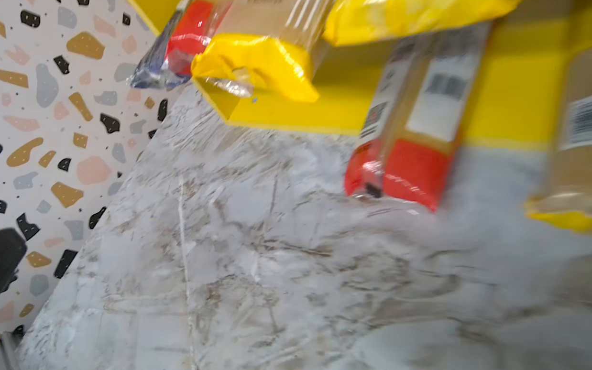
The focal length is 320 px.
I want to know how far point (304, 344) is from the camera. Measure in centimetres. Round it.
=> roughly 27 centimetres
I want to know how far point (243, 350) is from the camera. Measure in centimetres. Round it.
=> roughly 28 centimetres
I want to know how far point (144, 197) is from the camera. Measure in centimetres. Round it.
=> roughly 49 centimetres
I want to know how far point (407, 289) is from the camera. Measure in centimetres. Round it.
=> roughly 26 centimetres
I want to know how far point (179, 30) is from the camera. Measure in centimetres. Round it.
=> roughly 26 centimetres
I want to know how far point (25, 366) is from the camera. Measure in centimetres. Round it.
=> roughly 40 centimetres
